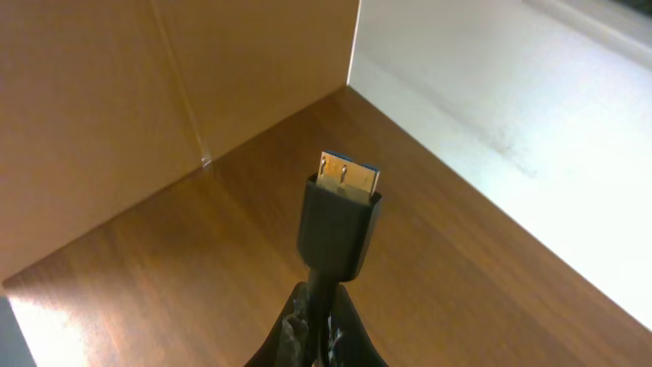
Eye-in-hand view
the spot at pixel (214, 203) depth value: 0.656 metres
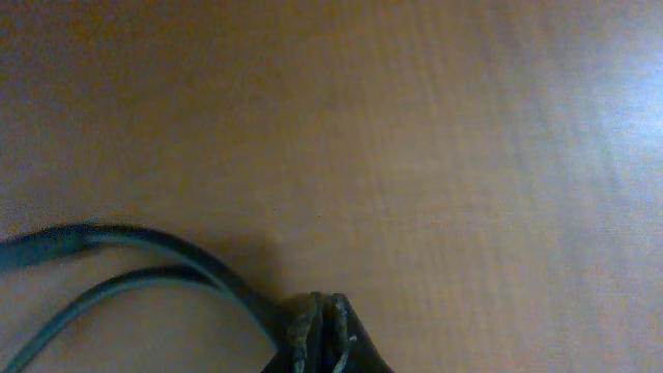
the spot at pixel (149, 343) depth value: 0.119 metres
